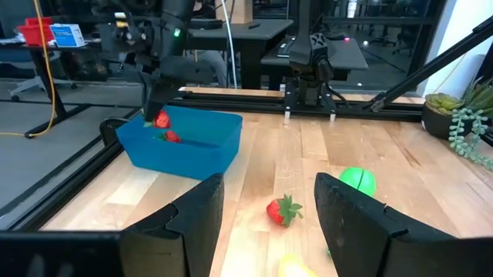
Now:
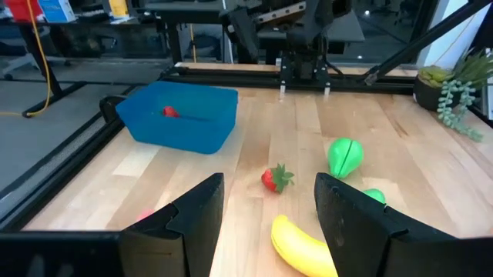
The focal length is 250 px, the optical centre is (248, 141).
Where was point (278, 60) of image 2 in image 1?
[282, 86]
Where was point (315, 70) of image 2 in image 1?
[320, 96]
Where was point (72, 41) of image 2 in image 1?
[81, 65]
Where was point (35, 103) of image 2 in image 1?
[38, 124]
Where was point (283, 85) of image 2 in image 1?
[287, 110]
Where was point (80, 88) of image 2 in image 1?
[84, 110]
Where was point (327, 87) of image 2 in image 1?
[333, 113]
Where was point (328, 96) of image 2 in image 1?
[334, 123]
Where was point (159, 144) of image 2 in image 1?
[159, 170]
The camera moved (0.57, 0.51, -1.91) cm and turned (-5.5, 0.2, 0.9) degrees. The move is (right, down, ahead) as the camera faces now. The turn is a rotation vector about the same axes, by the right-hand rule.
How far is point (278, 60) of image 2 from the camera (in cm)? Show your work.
Match in image 1: (282, 86)
Lens distortion: small
With the camera's turn undone = (282, 86) rotated by (5.5, -0.2, -0.9) degrees = (281, 60)
Parallax in x = 281 - 278 = 3 px, too small to triangulate
Estimated depth ≈ 76.8 cm
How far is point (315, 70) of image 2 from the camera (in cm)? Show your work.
Match in image 1: (320, 96)
Lens distortion: small
With the camera's turn undone = (320, 96) rotated by (5.5, -0.2, -0.9) degrees = (320, 70)
Parallax in x = 320 - 315 = 5 px, too small to triangulate
Estimated depth ≈ 60.3 cm
